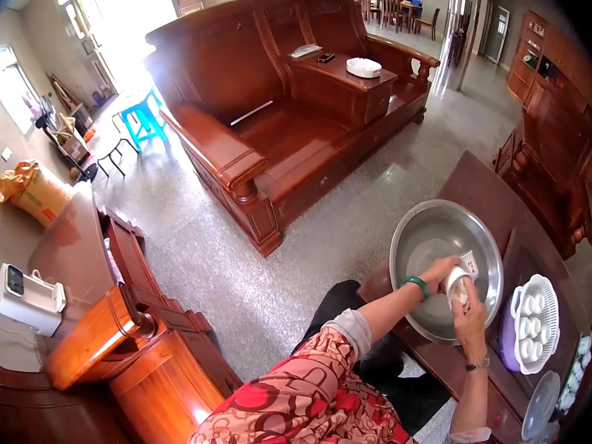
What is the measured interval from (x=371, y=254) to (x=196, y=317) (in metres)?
0.88

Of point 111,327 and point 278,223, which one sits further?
point 278,223

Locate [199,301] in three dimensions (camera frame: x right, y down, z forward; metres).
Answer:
(-0.479, 0.402, 1.017)

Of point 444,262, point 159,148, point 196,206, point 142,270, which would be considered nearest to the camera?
point 444,262

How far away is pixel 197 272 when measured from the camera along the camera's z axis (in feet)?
3.59

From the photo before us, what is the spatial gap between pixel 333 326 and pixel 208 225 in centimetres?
108.5

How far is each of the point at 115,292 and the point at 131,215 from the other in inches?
43.50

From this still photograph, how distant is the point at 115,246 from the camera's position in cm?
81.7

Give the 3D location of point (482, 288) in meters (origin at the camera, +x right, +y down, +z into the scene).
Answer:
(0.485, 0.169, 0.422)

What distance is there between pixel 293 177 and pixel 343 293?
0.47 meters

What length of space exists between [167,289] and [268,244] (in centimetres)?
61.9

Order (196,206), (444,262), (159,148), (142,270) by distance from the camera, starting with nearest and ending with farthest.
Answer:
(444,262) < (142,270) < (196,206) < (159,148)

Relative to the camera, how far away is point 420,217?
1.559 ft

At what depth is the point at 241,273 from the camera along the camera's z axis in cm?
108.2

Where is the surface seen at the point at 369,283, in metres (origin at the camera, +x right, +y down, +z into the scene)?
(0.196, 0.163, 0.566)

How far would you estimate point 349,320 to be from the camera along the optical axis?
1.000 ft

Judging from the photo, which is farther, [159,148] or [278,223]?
[159,148]

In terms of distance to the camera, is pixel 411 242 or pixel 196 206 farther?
pixel 196 206

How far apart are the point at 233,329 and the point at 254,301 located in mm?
171

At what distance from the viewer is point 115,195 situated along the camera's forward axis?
142.0 cm

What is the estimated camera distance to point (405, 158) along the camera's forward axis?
134.4 cm

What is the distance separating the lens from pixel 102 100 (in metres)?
2.38

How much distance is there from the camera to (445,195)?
618 mm
